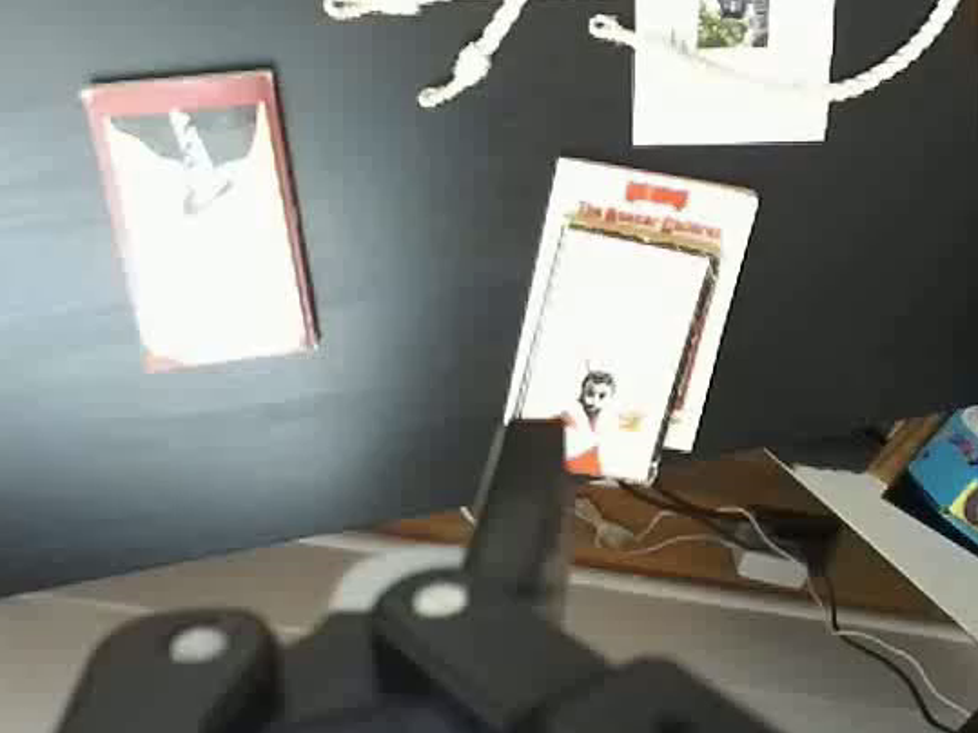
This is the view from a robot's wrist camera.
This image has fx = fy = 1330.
Q: What does the book @ x=182, y=127 measure across? In millimeters, please. Roughly is fine. Digits only.
A: 111
Q: Could you estimate how far the book @ x=182, y=127 is from the camera? In millimeters, please. Roughly is fine. Digits only.
A: 805
Q: From the image, estimate how long the book @ x=182, y=127 really is. In millimeters, please. Roughly is fine. Digits only.
A: 185
